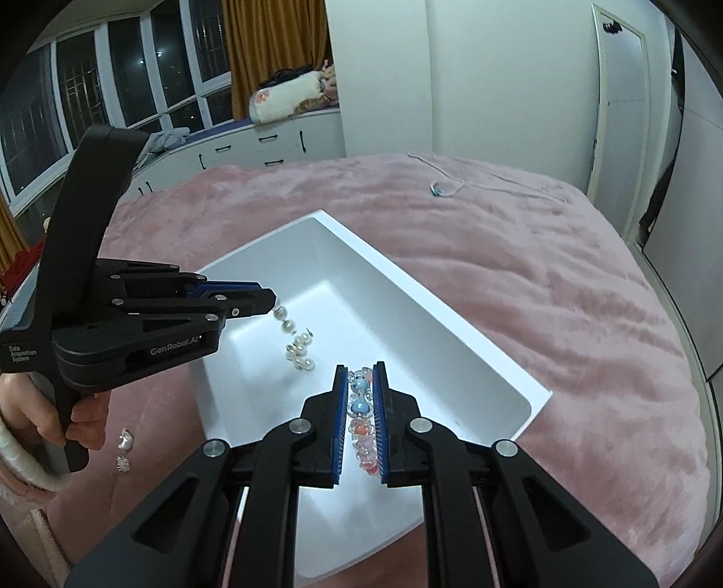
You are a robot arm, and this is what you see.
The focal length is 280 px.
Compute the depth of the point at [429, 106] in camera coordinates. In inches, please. 35.8 inches
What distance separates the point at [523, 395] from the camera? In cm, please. 13.4 centimeters
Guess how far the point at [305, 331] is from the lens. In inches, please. 12.4 inches
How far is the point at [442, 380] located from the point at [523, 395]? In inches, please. 3.3 inches
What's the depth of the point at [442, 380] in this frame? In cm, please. 21.3 centimeters
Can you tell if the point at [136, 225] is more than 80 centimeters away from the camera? no
